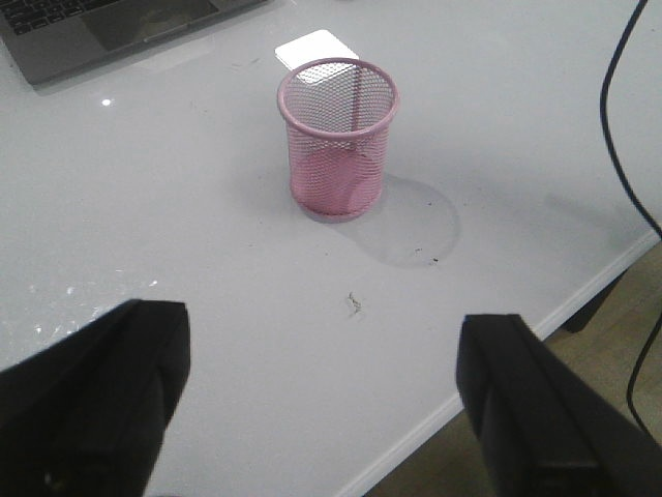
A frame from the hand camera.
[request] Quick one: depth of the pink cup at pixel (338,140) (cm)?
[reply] The pink cup at pixel (338,140) sits about 34.2 cm away.
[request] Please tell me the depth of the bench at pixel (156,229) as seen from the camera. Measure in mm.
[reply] 416 mm or so.
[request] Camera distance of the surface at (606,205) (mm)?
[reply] Close to 435 mm.
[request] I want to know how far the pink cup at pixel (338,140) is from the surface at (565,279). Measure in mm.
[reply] I'd say 206 mm.
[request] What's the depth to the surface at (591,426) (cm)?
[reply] It's roughly 7.5 cm from the lens.
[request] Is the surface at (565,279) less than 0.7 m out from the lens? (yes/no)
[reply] yes
